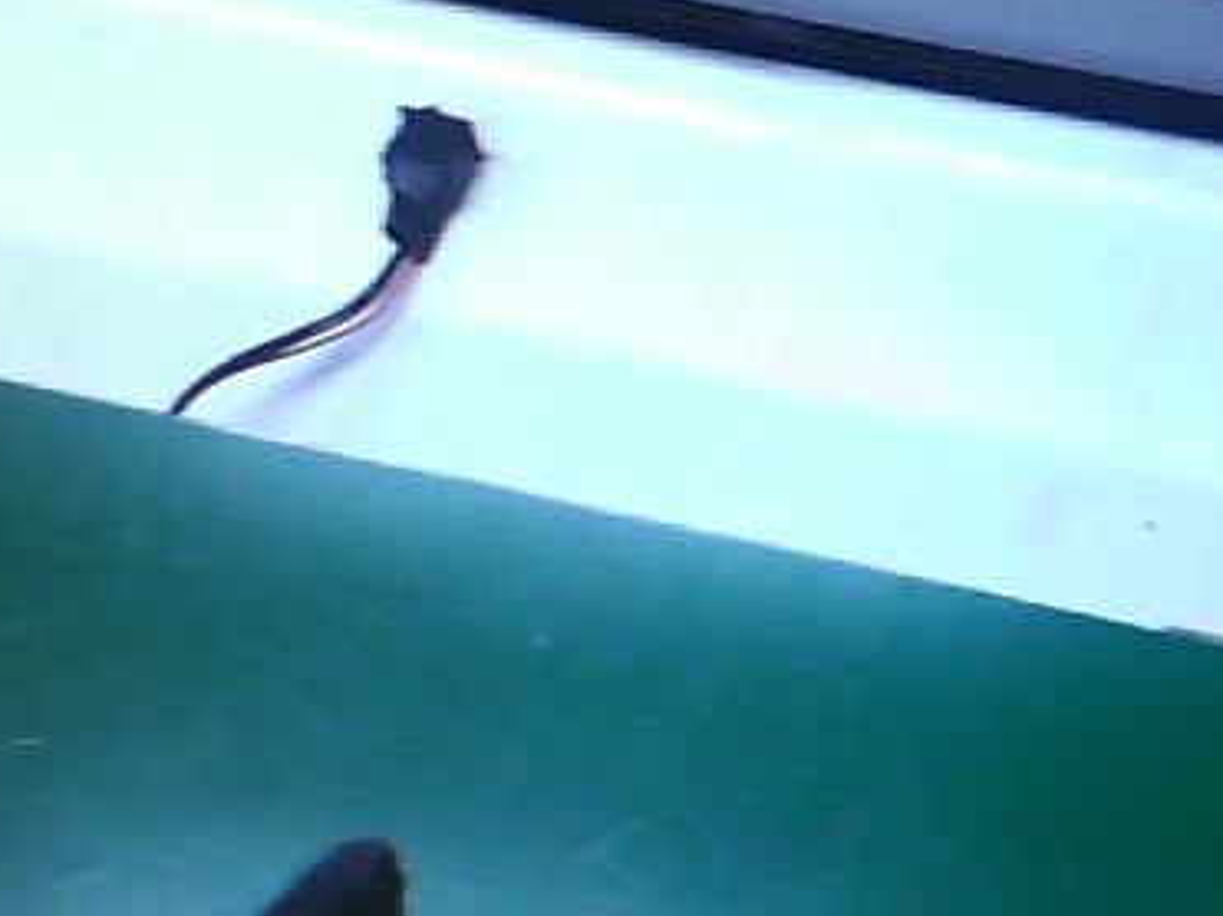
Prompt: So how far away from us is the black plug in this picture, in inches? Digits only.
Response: 16.0

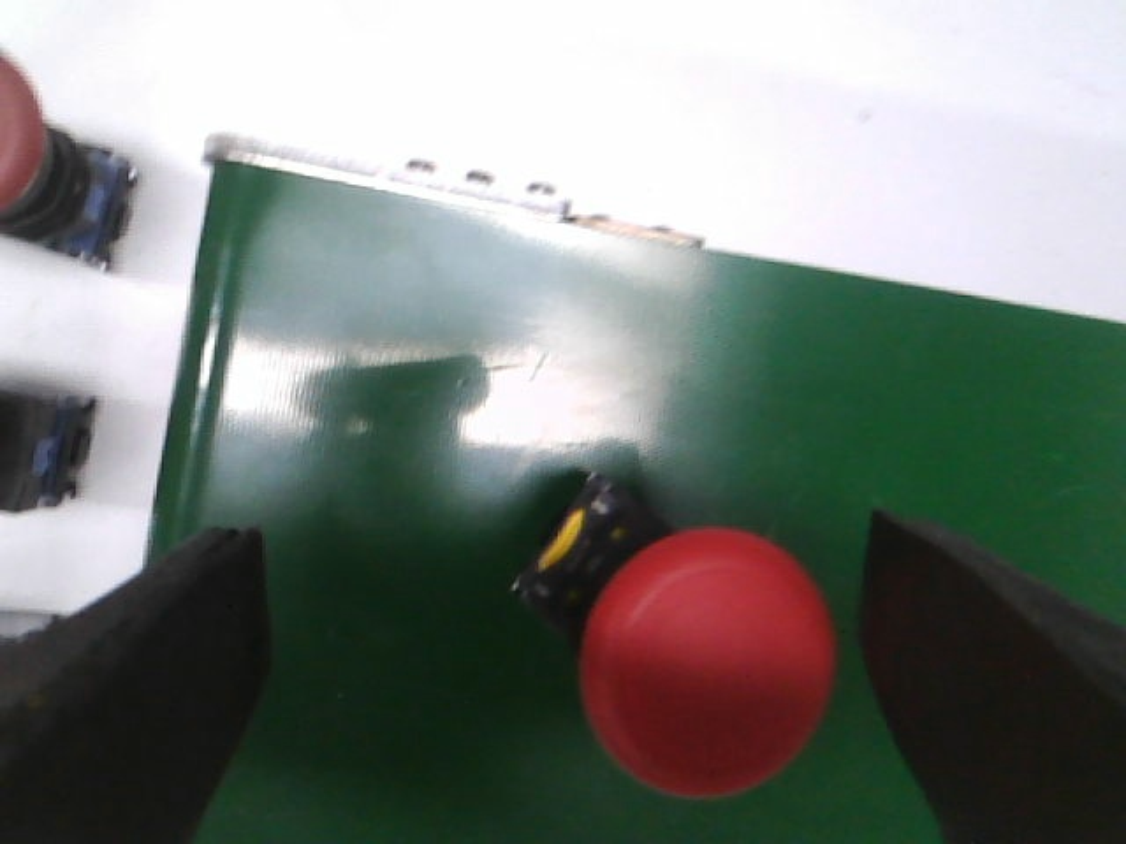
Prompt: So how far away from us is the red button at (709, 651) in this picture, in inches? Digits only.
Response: 5.2

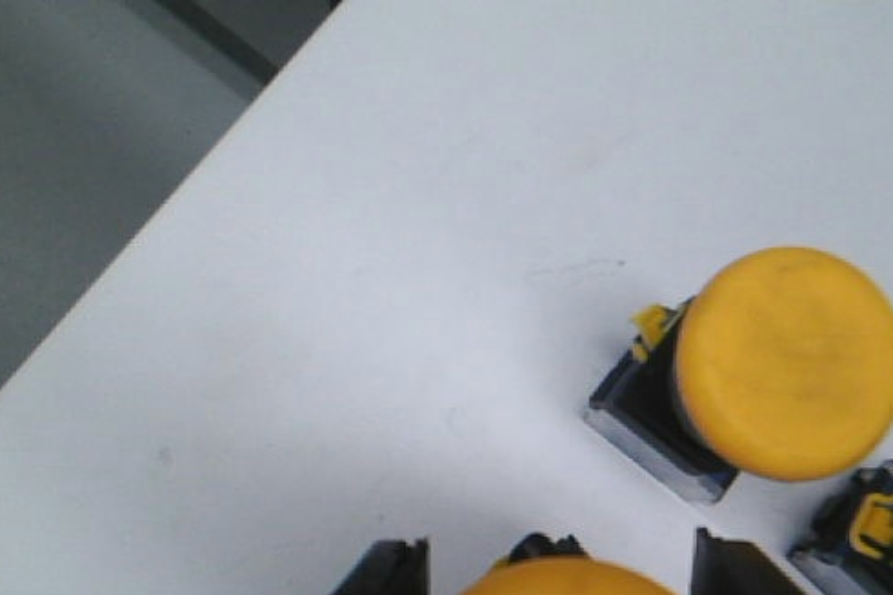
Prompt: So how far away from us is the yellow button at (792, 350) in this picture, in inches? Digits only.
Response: 5.6

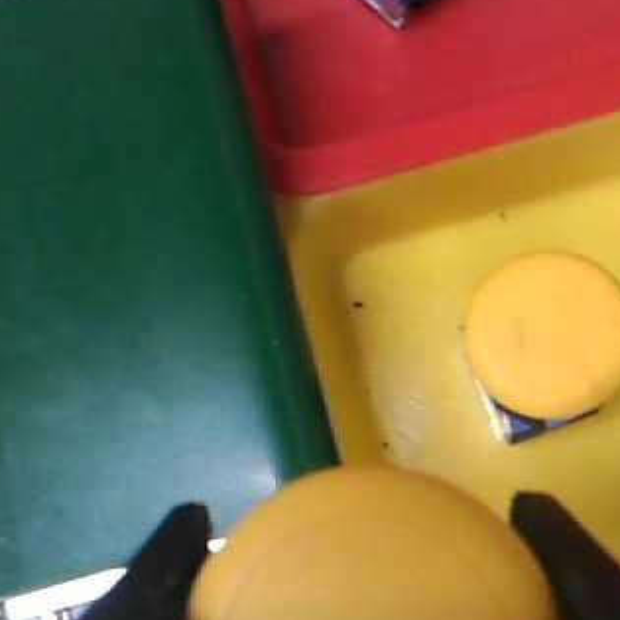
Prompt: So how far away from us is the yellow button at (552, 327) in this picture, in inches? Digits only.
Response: 8.2

